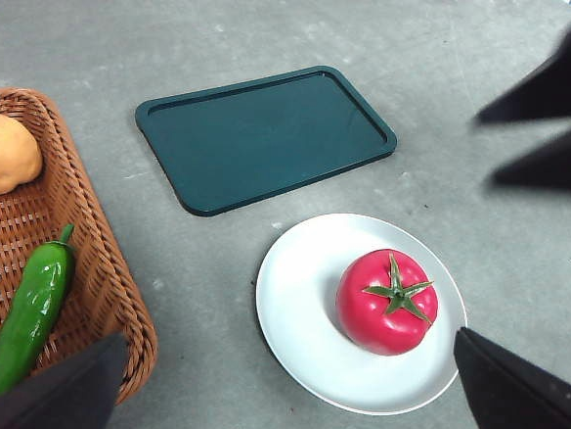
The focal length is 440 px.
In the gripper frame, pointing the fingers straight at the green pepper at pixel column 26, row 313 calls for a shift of 182 millimetres to the left and 85 millimetres down.
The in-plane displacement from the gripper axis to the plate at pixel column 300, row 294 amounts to 6 millimetres to the right and 114 millimetres down.
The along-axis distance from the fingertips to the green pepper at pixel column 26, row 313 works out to 161 millimetres.
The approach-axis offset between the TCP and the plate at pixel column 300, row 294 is 242 millimetres.
